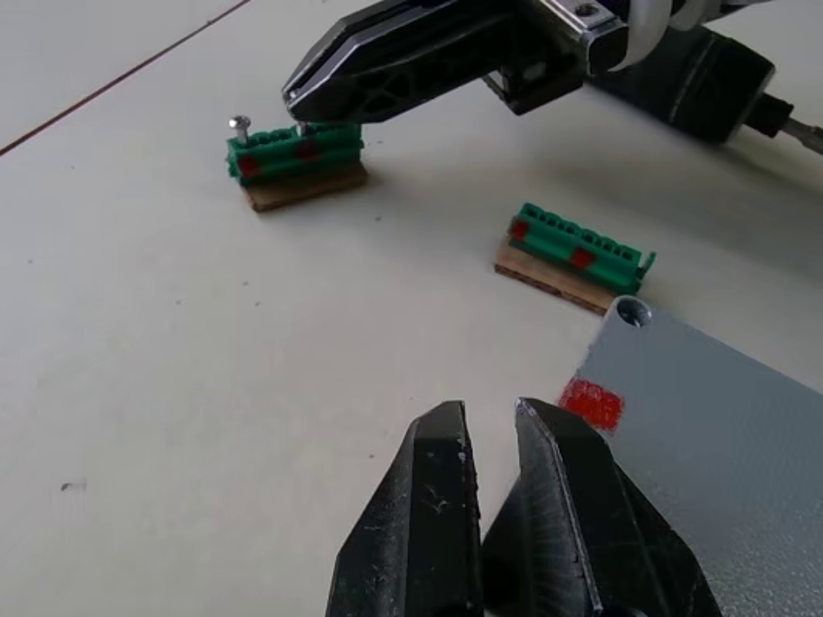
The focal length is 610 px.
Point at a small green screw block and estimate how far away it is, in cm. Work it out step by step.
Position in the image: (552, 239)
Endpoints: (510, 223), (644, 276)
Size in pixels = √((644 - 510)² + (276 - 223)²) = 144 px
Actual size ≈ 4.9 cm
Depth = focal length × actual size / size in pixels = 610 × 4.9 / 144 = 20.8 cm
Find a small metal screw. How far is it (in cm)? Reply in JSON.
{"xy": [239, 123], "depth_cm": 19.7}
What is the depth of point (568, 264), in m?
0.206
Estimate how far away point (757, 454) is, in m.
0.113
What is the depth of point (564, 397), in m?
0.115
